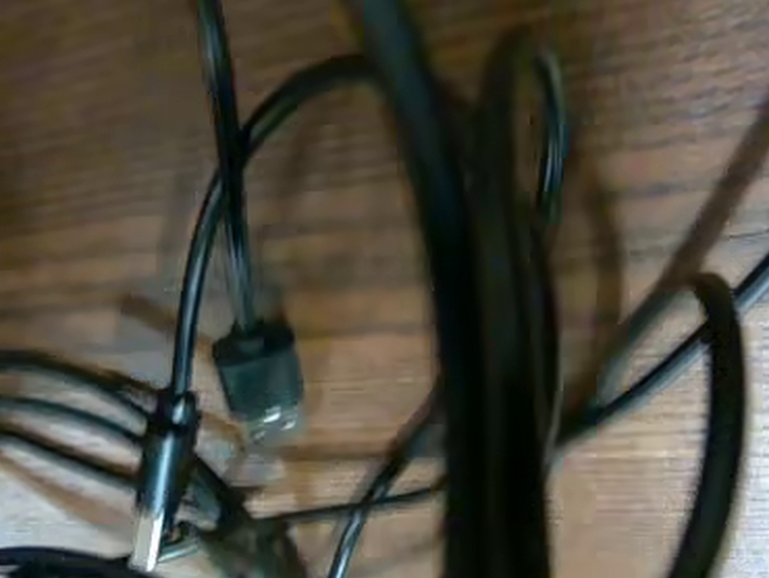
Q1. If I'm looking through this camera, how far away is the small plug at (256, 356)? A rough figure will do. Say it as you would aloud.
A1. five inches

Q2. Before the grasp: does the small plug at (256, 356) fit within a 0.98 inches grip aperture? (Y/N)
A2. Y

